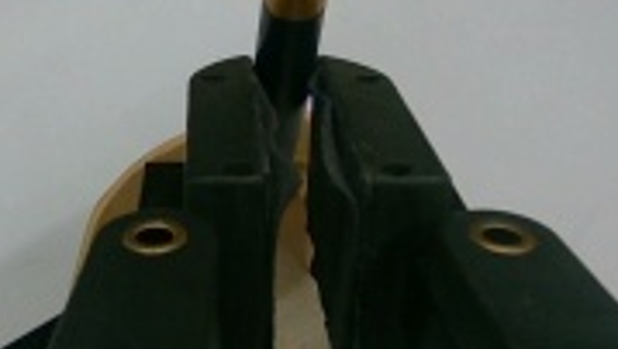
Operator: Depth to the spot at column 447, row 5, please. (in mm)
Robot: 305 millimetres
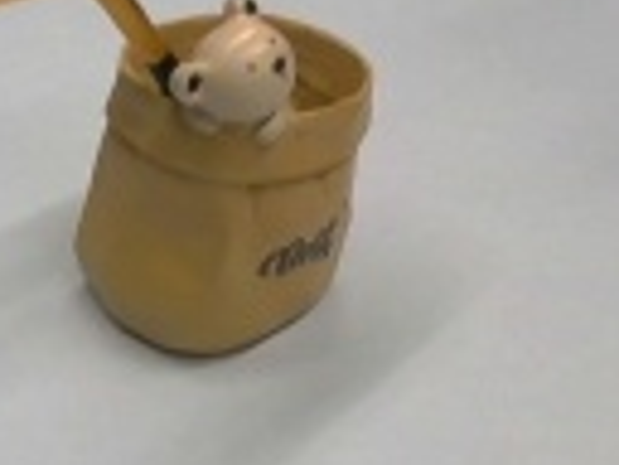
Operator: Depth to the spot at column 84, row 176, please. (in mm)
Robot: 380 millimetres
